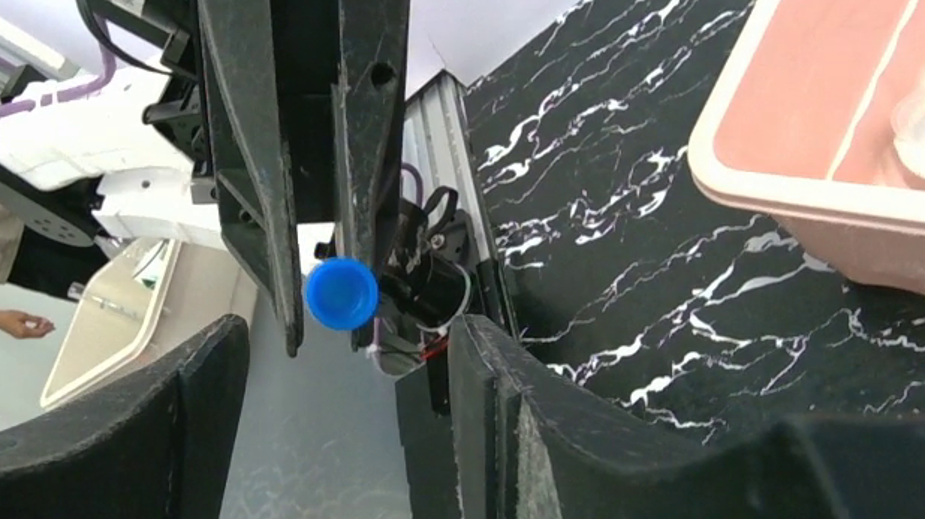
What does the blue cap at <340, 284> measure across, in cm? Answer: 1.3 centimeters
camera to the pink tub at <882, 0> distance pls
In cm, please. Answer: 35.0 centimeters
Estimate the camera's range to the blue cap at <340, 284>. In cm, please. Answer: 11.6 centimeters
